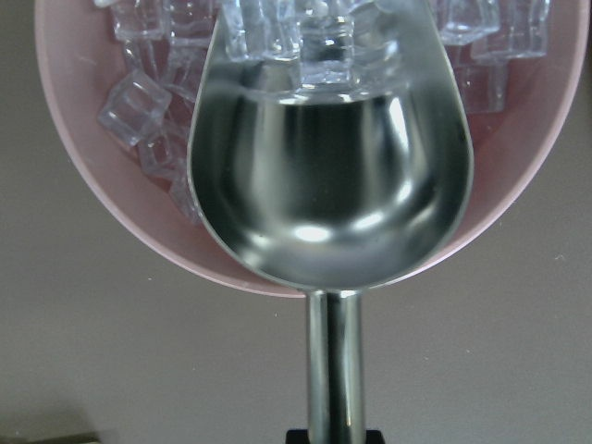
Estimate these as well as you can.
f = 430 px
Q: Compare the spot at pixel 296,59 with the spot at pixel 19,277: which one is closer to the camera? Answer in a sentence.
A: From the camera's viewpoint, the closer of the spot at pixel 296,59 and the spot at pixel 19,277 is the spot at pixel 296,59.
Q: Estimate depth: the spot at pixel 15,13. Answer in a sentence.
A: From where the picture was taken, the spot at pixel 15,13 is about 26 centimetres away.
Q: Now determine: the spot at pixel 104,196 or the spot at pixel 14,252, which is farther from the camera? Answer in a sentence.
A: From the camera's viewpoint, the farther of the spot at pixel 104,196 and the spot at pixel 14,252 is the spot at pixel 14,252.
